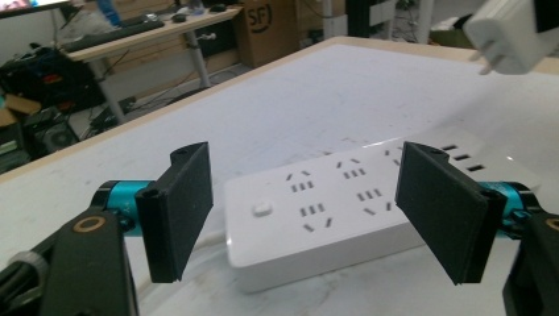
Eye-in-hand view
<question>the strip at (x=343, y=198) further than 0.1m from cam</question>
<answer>Yep</answer>
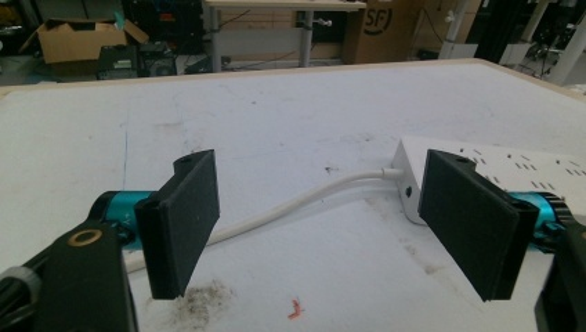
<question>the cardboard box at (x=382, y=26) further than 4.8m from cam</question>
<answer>Nope</answer>
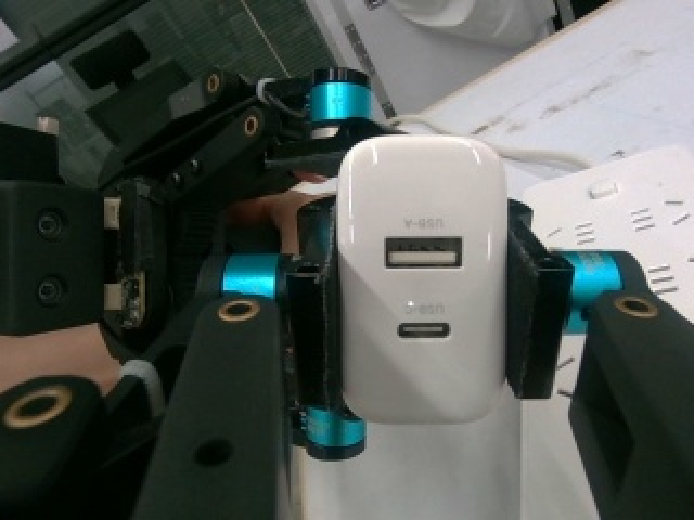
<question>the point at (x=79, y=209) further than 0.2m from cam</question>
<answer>Nope</answer>
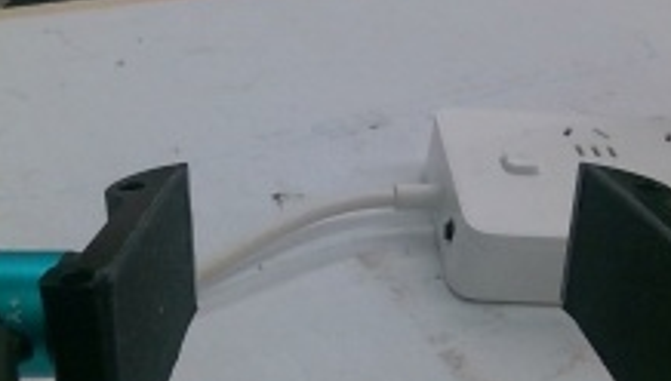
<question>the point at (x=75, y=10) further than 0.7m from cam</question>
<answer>Nope</answer>
